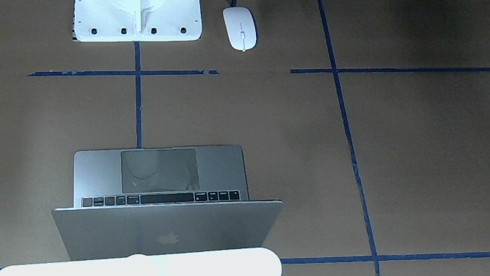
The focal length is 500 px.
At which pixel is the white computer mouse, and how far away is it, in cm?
(240, 23), 102.7 cm
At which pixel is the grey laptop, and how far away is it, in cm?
(135, 200), 87.2 cm
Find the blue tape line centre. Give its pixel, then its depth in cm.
(138, 104), 96.5 cm
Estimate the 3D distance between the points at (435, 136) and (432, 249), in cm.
23.6
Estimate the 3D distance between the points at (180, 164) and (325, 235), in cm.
28.5
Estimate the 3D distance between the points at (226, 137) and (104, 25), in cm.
35.2
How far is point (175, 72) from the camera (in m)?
1.00
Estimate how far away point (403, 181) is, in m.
0.93
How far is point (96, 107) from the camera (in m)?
0.96
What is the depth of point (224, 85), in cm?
100.3
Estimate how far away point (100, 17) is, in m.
1.03
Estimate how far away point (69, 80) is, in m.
0.98
